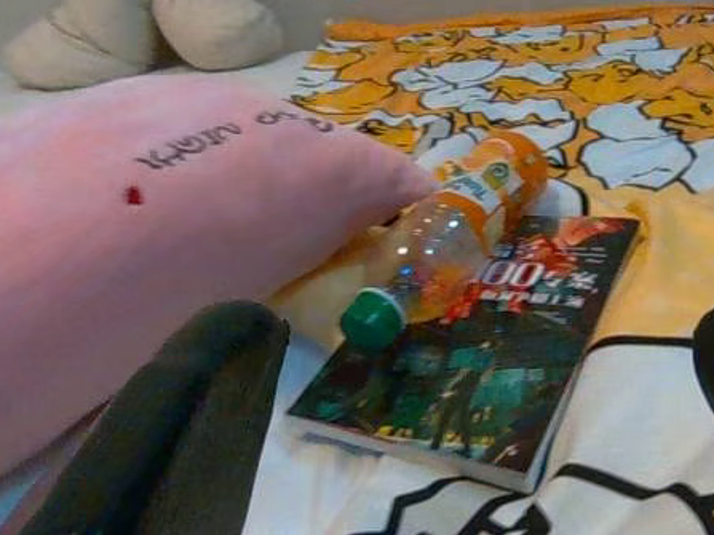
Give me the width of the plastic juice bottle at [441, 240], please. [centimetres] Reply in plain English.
5.2 cm, roughly.
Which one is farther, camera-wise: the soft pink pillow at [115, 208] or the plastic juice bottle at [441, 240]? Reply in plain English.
My answer is the plastic juice bottle.
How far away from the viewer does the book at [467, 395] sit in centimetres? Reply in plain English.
Roughly 31.2 cm.
